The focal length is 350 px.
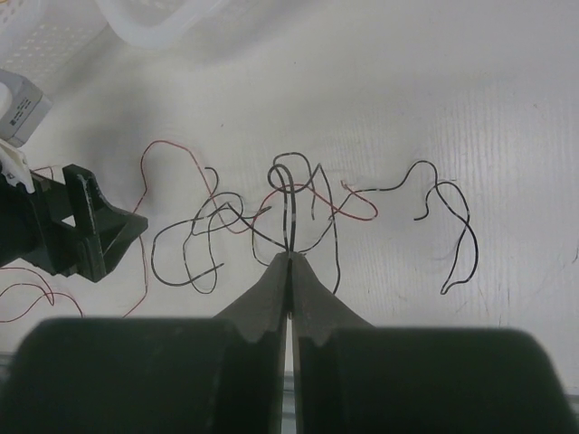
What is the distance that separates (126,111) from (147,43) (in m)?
0.175

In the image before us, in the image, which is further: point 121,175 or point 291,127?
point 121,175

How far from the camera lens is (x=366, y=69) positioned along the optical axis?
294mm

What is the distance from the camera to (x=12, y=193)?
0.252 m

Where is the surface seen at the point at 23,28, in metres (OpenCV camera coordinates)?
(-0.218, -0.153, 0.285)

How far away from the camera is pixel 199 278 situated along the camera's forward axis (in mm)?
392

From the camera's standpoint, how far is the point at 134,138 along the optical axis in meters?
0.389

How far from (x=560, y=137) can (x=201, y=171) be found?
0.316 meters

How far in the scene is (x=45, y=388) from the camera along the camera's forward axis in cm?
2.9

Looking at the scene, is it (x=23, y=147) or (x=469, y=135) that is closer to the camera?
(x=469, y=135)

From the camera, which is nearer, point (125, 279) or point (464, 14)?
point (464, 14)

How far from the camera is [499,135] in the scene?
27.0 centimetres

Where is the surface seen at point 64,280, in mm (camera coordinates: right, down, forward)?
(-298, 85, 456)

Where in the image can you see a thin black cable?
[289,217]

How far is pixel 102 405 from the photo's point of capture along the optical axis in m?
0.028

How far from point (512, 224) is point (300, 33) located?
9.46 inches

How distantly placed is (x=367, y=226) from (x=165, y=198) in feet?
0.734

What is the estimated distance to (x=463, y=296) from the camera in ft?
0.985
